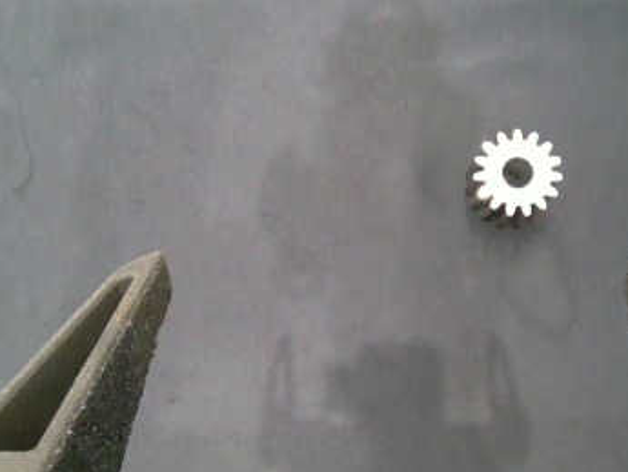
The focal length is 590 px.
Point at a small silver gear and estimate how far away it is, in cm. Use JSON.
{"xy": [514, 177], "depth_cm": 29.0}
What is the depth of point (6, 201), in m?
0.311
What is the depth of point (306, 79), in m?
0.309
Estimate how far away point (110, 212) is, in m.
0.308
